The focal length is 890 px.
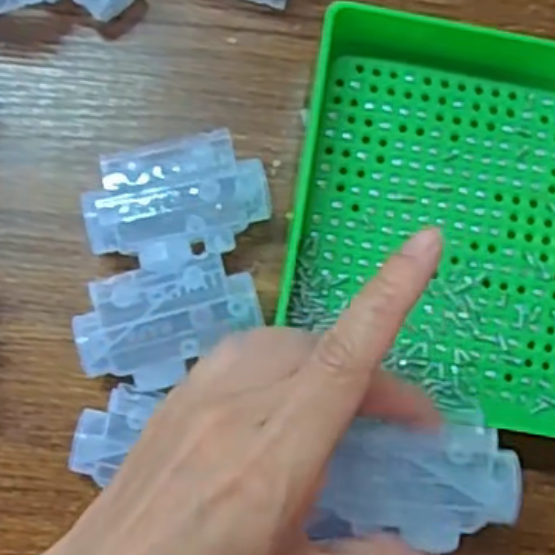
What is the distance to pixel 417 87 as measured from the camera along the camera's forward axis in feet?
1.199

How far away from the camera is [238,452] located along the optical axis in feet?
0.850

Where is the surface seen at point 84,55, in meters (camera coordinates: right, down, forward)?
(-0.079, -0.091, 0.364)

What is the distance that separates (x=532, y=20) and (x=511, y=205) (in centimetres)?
8.3

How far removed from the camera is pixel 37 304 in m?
0.350

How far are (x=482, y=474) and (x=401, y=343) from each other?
0.067m

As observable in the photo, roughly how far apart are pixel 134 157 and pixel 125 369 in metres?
0.080

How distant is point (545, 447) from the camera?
1.192 feet

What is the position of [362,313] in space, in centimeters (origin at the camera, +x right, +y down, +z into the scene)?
(2.4, 1.1, 25.9)

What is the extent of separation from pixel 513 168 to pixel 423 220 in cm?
4.2

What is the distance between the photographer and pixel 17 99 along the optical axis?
0.356 meters

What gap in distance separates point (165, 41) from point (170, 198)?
0.248ft

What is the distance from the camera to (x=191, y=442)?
268 millimetres

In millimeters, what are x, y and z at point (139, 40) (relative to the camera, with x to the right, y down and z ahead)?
(-57, -97, 366)

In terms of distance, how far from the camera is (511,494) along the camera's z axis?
0.301 meters

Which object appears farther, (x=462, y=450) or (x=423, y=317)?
(x=423, y=317)

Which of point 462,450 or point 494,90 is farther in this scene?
point 494,90

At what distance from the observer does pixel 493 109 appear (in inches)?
14.46

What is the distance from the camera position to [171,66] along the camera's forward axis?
36.6 cm
